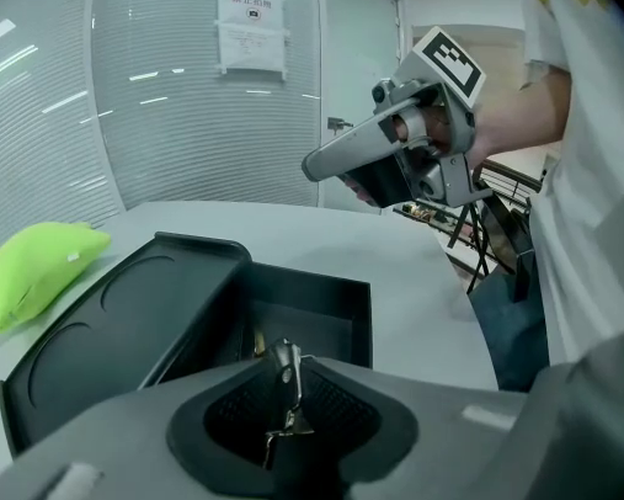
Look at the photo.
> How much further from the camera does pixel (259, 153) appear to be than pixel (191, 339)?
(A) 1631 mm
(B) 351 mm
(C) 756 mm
C
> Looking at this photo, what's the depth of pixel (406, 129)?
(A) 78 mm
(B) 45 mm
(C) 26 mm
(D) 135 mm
D
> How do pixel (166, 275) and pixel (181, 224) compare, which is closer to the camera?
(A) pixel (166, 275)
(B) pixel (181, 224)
A
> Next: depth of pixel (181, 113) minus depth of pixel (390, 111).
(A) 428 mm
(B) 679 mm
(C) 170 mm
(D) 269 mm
A
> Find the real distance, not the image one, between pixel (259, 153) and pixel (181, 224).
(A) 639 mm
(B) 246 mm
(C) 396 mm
A
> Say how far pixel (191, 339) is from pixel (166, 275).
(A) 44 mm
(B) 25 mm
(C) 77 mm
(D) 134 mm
C
